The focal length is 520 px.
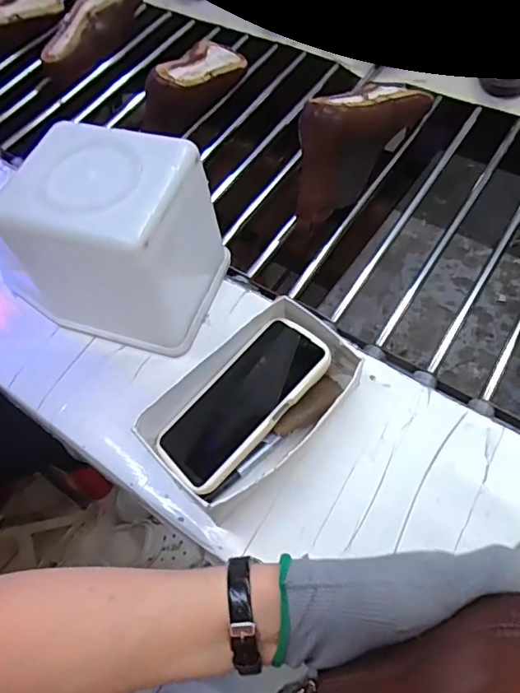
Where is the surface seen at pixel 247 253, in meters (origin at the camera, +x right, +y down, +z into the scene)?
(-0.017, -0.127, 0.712)

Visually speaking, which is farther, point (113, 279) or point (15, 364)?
point (15, 364)

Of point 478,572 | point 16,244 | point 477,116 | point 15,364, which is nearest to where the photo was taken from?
point 478,572

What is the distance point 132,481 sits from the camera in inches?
18.77

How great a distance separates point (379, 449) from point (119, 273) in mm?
275

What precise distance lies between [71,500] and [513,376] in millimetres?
1075

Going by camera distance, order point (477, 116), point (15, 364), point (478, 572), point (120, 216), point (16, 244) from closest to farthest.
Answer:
point (478, 572) → point (120, 216) → point (16, 244) → point (15, 364) → point (477, 116)

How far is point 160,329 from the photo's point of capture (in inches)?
20.10

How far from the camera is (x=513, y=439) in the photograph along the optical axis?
458 millimetres

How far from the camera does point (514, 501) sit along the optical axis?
431mm

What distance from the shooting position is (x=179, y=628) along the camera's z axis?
26.4 centimetres

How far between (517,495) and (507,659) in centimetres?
26.2

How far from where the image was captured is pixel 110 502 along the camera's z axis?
1255 mm

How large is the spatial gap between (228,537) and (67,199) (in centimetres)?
31.3

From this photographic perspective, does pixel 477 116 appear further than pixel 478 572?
Yes

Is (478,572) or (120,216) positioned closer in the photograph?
(478,572)

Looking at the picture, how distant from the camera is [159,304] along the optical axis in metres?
0.476

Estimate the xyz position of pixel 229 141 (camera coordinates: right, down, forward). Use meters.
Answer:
(-0.043, -0.297, 0.760)

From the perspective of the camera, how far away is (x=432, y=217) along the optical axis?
2.860ft

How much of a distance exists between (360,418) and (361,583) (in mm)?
236

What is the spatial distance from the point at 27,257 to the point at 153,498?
249 mm

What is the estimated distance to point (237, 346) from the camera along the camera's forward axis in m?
0.494

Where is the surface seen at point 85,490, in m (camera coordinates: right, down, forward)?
(-0.443, 0.364, 1.330)
